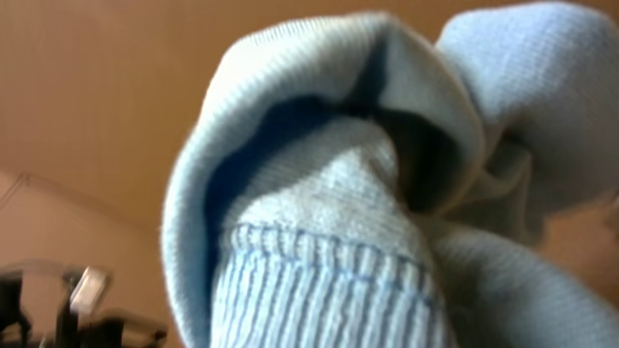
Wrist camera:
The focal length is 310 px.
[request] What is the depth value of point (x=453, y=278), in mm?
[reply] 80
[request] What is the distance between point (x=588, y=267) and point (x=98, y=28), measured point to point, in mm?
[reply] 728
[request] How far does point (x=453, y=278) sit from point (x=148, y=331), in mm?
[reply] 487
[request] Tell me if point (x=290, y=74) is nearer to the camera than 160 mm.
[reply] yes
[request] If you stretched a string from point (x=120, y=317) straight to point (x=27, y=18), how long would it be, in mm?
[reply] 515
